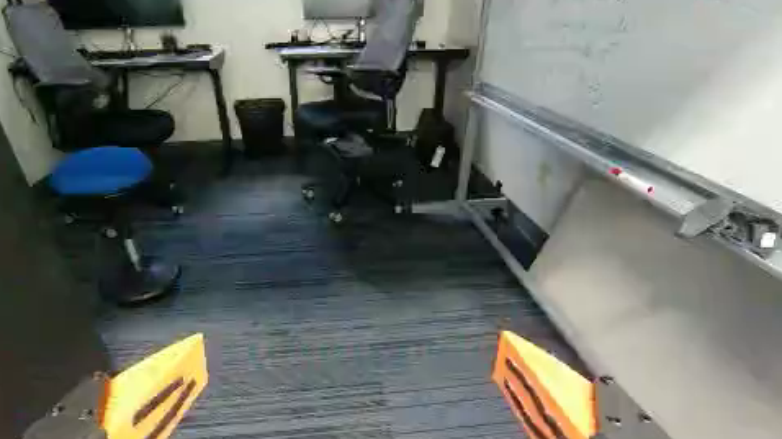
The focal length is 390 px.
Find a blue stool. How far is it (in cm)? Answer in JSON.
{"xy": [95, 177], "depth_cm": 131.6}
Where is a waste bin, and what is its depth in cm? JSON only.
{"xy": [259, 117], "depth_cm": 293.9}
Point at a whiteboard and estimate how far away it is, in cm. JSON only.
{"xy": [671, 9], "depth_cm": 82.1}
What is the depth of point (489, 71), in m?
1.69
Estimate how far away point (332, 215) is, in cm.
216.1
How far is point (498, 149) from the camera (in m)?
2.28
